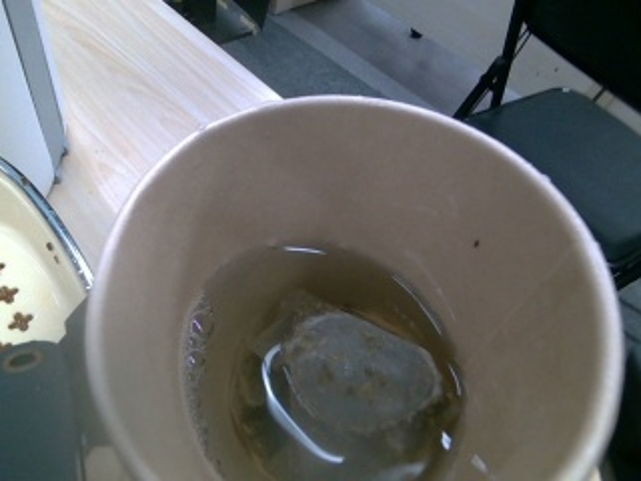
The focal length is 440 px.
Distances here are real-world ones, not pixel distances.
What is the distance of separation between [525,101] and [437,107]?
2.567ft

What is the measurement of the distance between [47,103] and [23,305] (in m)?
0.177

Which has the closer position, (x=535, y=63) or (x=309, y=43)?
(x=535, y=63)

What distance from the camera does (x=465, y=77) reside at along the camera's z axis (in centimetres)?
193.3

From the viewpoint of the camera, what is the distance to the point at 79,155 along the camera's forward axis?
1.040ft

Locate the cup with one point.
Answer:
(373, 279)

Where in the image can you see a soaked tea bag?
[349,377]

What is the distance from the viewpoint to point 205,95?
389mm

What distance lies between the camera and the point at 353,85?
1704 mm

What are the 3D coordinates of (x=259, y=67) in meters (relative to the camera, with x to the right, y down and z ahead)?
(-0.235, -0.658, 1.635)

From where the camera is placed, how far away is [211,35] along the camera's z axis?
164.0cm

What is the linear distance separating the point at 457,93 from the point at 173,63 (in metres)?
1.651

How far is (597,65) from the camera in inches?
29.88

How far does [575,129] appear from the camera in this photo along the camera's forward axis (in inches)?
38.10

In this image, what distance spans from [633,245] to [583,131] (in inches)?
11.74

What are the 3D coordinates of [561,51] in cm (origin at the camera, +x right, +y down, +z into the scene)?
(40.9, -32.3, 78.1)

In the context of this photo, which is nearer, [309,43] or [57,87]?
[57,87]

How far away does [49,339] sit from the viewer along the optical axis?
5.43 inches

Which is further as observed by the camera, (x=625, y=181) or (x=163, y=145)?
(x=625, y=181)
